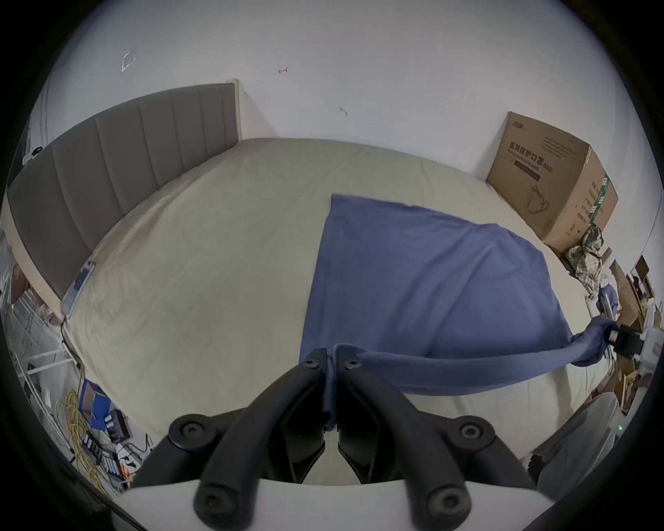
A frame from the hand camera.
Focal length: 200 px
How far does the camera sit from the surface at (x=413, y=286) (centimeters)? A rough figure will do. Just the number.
28
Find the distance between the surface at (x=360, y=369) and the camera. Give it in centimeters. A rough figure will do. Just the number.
8
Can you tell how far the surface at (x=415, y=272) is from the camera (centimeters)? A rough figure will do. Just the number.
30
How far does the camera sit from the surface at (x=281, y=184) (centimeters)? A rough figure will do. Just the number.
46
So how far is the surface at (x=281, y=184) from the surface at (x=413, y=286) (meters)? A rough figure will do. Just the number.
0.39
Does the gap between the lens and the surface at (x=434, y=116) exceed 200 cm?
Nope.
